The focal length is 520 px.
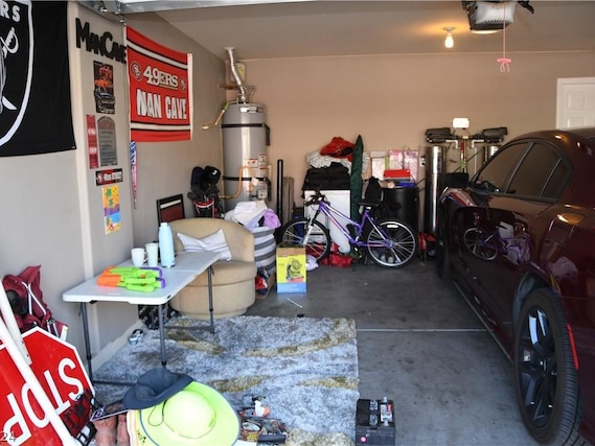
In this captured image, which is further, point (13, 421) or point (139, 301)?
point (139, 301)

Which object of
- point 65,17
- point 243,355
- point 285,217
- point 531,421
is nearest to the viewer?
point 531,421

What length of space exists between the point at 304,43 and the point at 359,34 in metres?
0.66

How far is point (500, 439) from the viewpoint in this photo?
2.42 meters

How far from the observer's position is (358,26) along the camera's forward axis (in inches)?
196

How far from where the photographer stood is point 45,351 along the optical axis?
2358 millimetres

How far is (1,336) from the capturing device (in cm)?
202

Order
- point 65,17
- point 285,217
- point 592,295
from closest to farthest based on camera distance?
point 592,295 → point 65,17 → point 285,217

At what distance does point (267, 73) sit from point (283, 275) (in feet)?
10.4

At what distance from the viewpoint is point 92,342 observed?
3.10 meters

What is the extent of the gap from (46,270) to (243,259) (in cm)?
169

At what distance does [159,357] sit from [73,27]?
80.6 inches

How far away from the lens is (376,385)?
2.94m

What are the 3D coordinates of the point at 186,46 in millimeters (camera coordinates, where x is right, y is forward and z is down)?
(-1092, 5058, -1741)

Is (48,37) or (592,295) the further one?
(48,37)

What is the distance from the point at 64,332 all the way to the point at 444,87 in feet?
18.3

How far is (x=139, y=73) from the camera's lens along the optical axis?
3.86m

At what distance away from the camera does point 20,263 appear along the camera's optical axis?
250cm

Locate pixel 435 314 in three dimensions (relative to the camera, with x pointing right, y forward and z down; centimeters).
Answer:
(110, 413, 73)

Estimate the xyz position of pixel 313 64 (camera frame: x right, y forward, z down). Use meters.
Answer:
(0.20, 6.65, -2.05)

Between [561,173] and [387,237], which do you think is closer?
[561,173]

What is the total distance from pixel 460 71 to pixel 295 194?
262 cm

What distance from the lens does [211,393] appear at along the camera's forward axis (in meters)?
2.28
